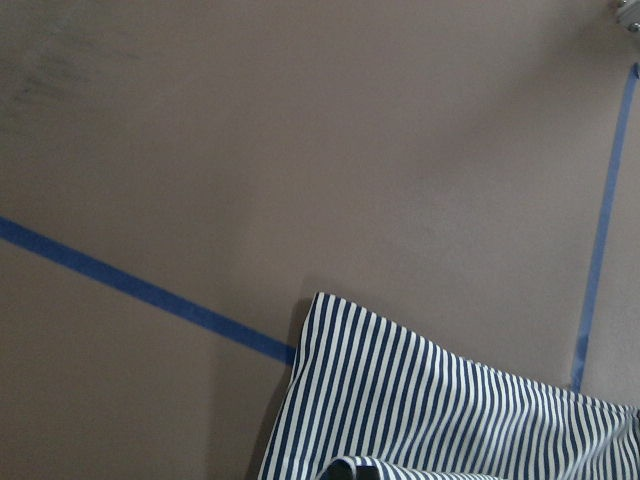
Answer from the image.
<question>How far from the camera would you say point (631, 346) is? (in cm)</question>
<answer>31.9 cm or so.</answer>
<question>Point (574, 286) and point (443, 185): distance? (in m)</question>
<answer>It's about 0.115 m.</answer>
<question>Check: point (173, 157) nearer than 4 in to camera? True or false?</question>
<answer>false</answer>
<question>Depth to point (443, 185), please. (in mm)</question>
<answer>I'd estimate 303 mm.</answer>
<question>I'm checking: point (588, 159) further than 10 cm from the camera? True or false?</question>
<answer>true</answer>
